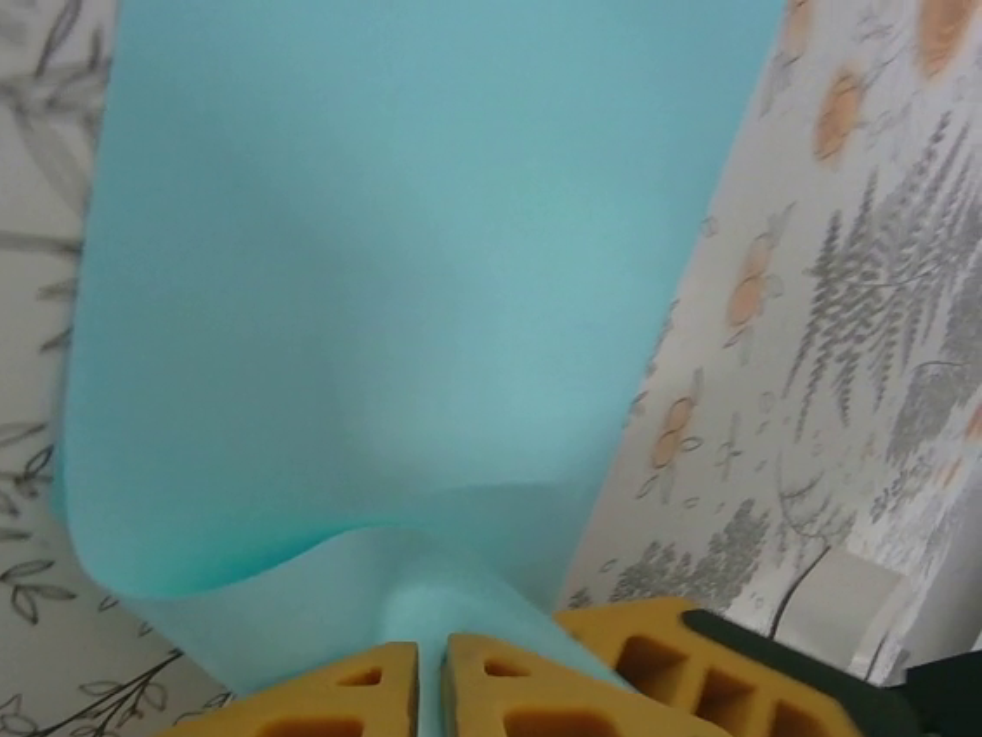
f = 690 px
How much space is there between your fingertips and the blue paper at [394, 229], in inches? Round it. Around 2in
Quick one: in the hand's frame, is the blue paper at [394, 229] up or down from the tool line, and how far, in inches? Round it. 2in up
